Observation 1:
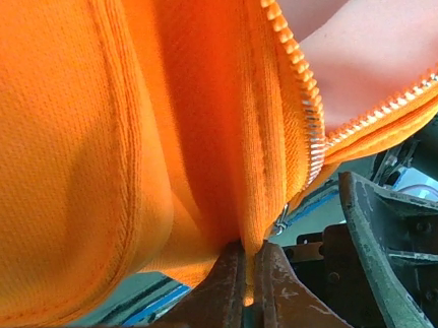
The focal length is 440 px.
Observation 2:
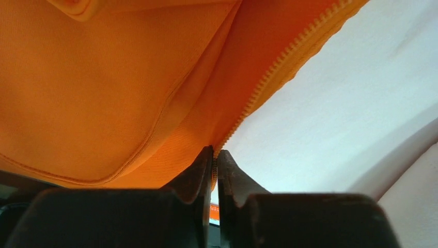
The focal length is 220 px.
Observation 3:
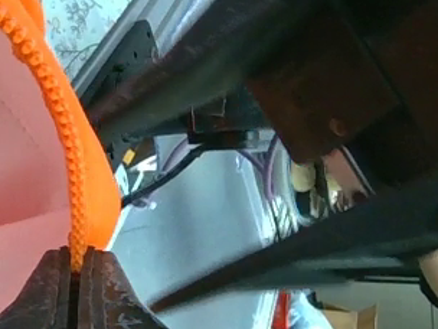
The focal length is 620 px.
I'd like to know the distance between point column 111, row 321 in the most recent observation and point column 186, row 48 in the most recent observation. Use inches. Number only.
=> 3.9
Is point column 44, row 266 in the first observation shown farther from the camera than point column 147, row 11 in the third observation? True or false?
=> False.
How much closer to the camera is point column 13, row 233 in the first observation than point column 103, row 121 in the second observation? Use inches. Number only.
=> 1.4
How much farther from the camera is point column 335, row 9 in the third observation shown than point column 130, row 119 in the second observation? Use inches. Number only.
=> 2.0
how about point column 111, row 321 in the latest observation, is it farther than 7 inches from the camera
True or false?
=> False.
